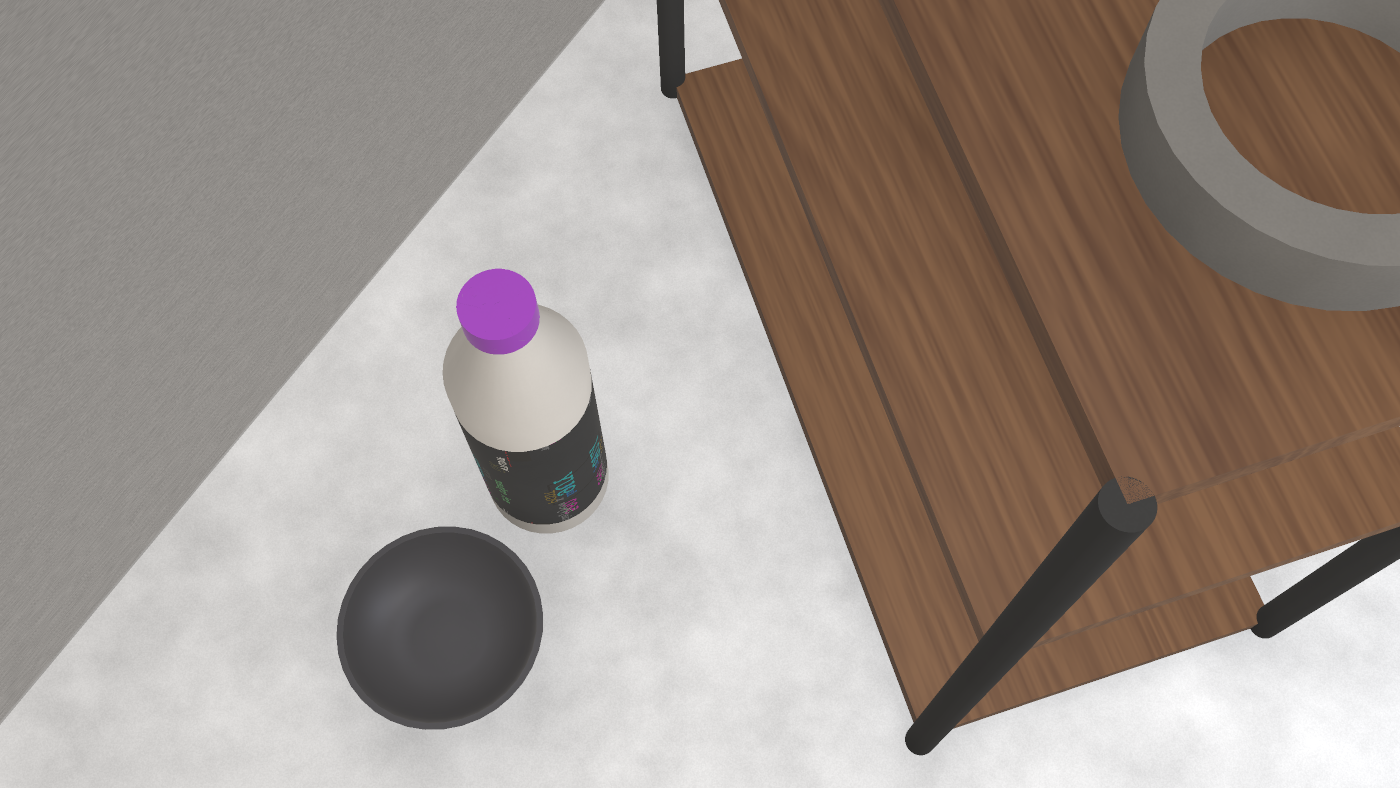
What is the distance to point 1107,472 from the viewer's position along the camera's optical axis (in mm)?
342

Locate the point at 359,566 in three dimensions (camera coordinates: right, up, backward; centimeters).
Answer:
(-16.7, -8.4, -69.0)

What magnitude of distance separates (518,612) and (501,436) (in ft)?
0.424

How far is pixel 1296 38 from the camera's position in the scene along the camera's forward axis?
1.269 feet

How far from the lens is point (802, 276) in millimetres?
740

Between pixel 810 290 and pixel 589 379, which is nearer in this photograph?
pixel 589 379

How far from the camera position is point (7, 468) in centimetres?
142.6

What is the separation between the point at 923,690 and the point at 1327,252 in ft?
1.206

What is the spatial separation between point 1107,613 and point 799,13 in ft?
0.912

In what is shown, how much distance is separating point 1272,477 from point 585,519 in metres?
0.324

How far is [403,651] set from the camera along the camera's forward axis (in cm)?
67.0

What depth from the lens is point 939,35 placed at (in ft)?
1.271

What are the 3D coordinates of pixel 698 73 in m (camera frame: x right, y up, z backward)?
(-0.001, 0.179, -0.789)

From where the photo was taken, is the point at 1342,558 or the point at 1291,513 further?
the point at 1342,558

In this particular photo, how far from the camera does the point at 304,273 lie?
59.50 inches

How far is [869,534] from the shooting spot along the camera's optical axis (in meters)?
0.685

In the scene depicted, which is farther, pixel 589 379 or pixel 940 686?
pixel 940 686
